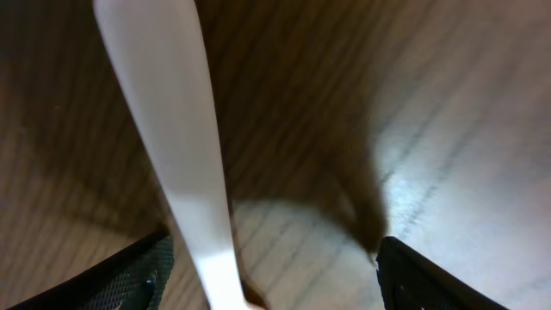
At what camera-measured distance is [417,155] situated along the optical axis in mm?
82

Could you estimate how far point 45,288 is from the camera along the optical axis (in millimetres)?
108

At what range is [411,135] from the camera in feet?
0.260

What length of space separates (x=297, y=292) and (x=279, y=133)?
66 mm

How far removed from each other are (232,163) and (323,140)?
2.7 cm

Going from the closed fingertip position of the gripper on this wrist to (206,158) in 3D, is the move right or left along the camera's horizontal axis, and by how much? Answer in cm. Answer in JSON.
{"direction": "left", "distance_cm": 1.9}

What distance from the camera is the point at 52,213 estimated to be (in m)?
0.092

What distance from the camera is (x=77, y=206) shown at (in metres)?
0.091

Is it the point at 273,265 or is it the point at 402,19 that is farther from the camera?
the point at 273,265

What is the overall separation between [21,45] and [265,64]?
0.061 m

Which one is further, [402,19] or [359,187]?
[359,187]

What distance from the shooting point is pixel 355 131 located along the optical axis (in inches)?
3.10

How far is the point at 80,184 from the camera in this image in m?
0.087

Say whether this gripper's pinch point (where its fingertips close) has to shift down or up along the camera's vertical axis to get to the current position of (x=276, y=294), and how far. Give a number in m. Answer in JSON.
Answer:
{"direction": "down", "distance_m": 0.020}

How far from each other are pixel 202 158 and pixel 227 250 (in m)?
0.036

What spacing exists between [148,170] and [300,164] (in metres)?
0.046

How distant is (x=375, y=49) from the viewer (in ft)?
0.228

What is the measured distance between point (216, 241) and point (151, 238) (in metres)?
0.021

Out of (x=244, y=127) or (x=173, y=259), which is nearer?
(x=244, y=127)

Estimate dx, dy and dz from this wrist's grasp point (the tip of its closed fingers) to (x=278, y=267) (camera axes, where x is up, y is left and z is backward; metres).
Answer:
(-0.007, -0.002, -0.007)

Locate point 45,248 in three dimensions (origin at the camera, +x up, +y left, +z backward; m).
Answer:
(-0.034, 0.081, -0.099)

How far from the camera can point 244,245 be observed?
0.321 feet

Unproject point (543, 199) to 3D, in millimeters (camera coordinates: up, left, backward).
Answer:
(-15, -86, -89)

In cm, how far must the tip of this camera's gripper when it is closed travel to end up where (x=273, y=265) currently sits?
0.9

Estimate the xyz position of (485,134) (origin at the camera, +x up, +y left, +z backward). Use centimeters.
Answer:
(0.5, -6.1, -7.9)
